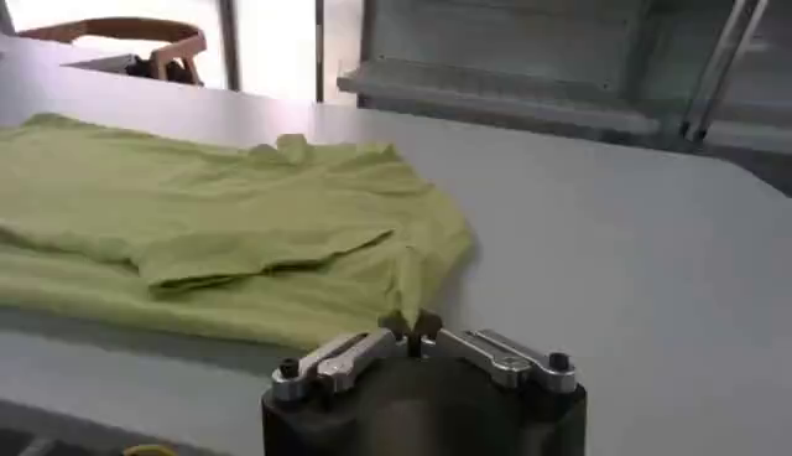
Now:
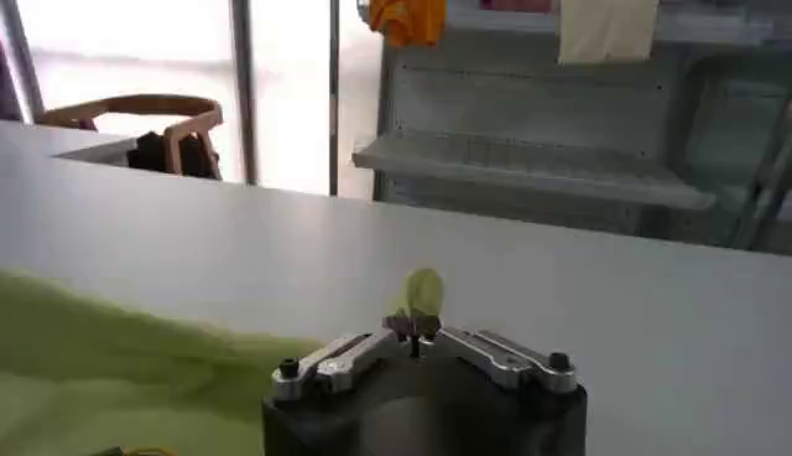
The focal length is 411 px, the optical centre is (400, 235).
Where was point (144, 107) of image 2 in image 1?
[124, 31]
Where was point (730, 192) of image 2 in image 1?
[671, 118]
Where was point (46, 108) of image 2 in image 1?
[17, 29]
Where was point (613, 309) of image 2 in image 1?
[533, 173]
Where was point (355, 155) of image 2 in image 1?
[340, 79]
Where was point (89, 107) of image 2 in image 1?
[68, 27]
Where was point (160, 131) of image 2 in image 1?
[144, 55]
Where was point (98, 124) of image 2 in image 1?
[78, 45]
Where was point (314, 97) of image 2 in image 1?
[297, 25]
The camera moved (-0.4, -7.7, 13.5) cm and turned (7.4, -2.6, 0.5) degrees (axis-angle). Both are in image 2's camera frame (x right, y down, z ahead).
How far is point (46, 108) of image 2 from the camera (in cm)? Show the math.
Same point in image 1: (17, 29)
Lens distortion: small
Without the rotation = (17, 29) rotated by (-7.4, 2.6, -0.5) degrees = (67, 101)
Shift in x = 67 - 46 = 21 px
Pixels from centre = 67 - 400 = -333 px
Depth = (focal length * move right - pixels from centre * move ahead) / shift = (411 * (-0.4) - (-333) * 13.5) / 21 = (-164.4 - (-4495.5)) / 21 = 4331.1 / 21 = 206.2 cm
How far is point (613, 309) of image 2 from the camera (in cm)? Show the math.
Same point in image 1: (533, 173)
Lens distortion: small
Without the rotation = (533, 173) rotated by (-7.4, 2.6, -0.5) degrees = (552, 225)
Shift in y = 225 - 309 = -84 px
Pixels from centre = 225 - 235 = -10 px
Depth = (focal length * move down - pixels from centre * move ahead) / shift = (411 * (-7.7) - (-10) * 13.5) / (-84) = (-3164.7 - (-135)) / (-84) = -3029.7 / (-84) = 36.1 cm
